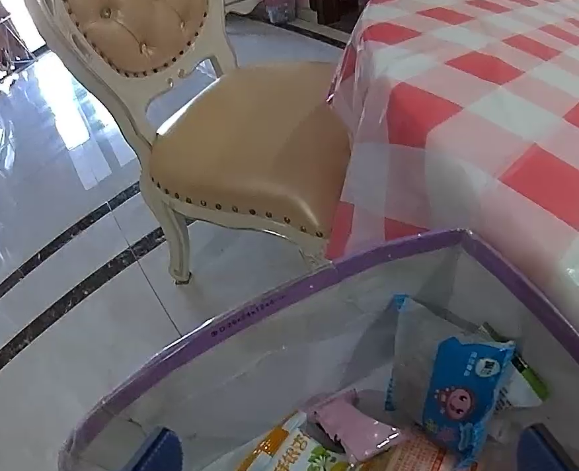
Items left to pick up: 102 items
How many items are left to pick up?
102 items.

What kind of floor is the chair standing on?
A shiny, pale tiled floor.

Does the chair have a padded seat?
Yes, it does.

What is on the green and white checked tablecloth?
The checked tablecloth is red and white, not green and white, and nothing can be seen on the part in view.

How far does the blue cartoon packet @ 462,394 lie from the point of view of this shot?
Looks like 17.9 cm.

